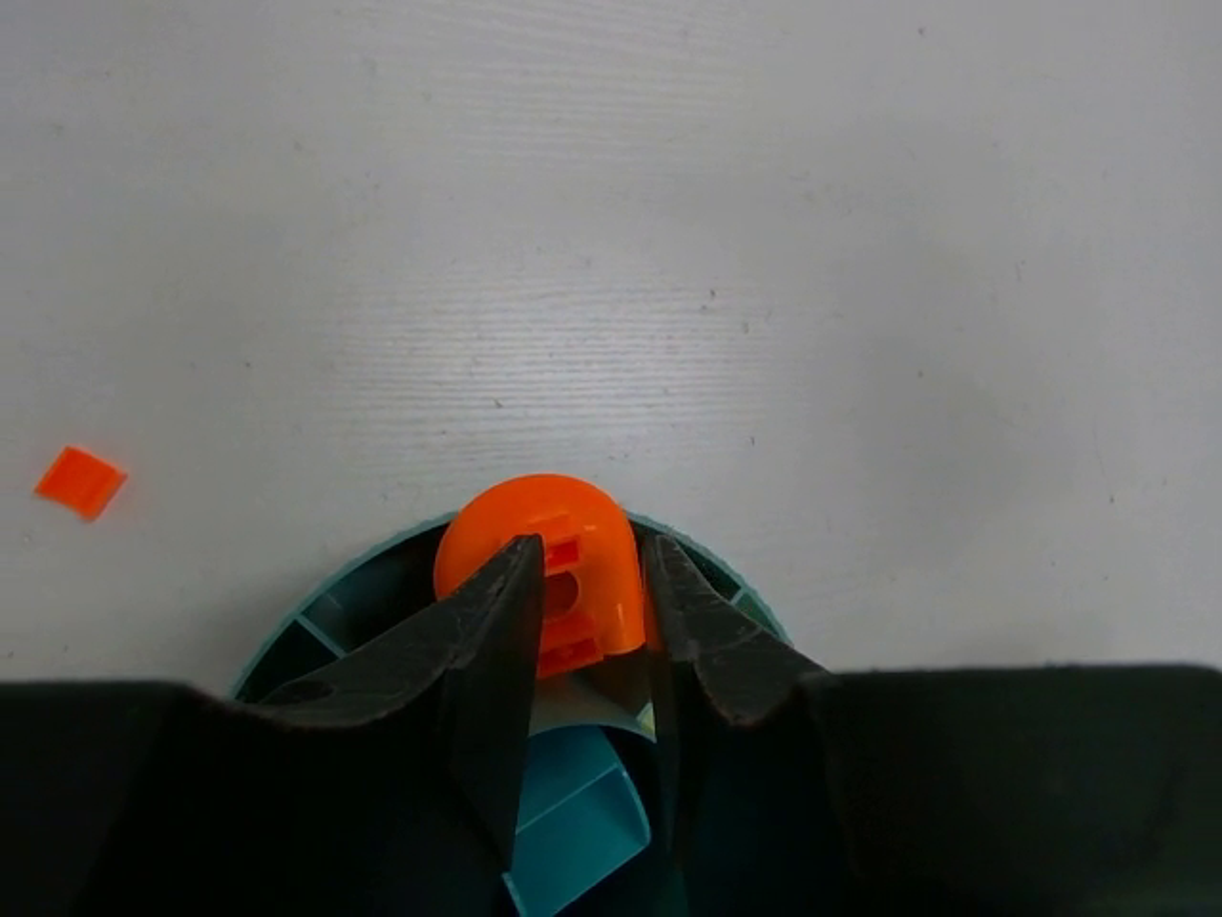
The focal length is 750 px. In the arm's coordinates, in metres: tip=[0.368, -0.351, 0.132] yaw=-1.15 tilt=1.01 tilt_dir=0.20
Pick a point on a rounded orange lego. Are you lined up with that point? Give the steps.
Rounded orange lego: pixel (592, 572)
Going straight down, the gripper lands at: (567, 549)
Offset right in the image ≈ 0.005 m
Offset up in the image ≈ -0.006 m
Image right, in the arm's axes = (cos(yaw), sin(yaw)) = (cos(-1.15), sin(-1.15)) = (0.408, -0.913)
Image up, in the arm's axes = (-sin(yaw), cos(yaw)) = (0.913, 0.408)
Move = offset right × image right + offset up × image up = 0.005 × (0.408, -0.913) + (-0.006) × (0.913, 0.408) = (-0.003, -0.007) m
Goal = tip + move = (0.368, -0.351) + (-0.003, -0.007) = (0.365, -0.358) m
Distance to move = √((-0.003)² + (-0.007)²) = 0.008 m
Lined up (within 0.02 m)? 0.008 < 0.02, so yes
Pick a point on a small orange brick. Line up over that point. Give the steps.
Small orange brick: pixel (83, 482)
Going straight down, the gripper lands at: (567, 549)
Offset right in the image ≈ -0.122 m
Offset up in the image ≈ 0.019 m
Image right, in the arm's axes = (cos(yaw), sin(yaw)) = (cos(-1.15), sin(-1.15)) = (0.408, -0.913)
Image up, in the arm's axes = (-sin(yaw), cos(yaw)) = (0.913, 0.408)
Move = offset right × image right + offset up × image up = -0.122 × (0.408, -0.913) + 0.019 × (0.913, 0.408) = (-0.032, 0.119) m
Goal = tip + move = (0.368, -0.351) + (-0.032, 0.119) = (0.336, -0.232) m
Distance to move = √((-0.032)² + 0.119²) = 0.123 m
Lined up to begin with (within 0.02 m)? 0.123 ≥ 0.02, so no
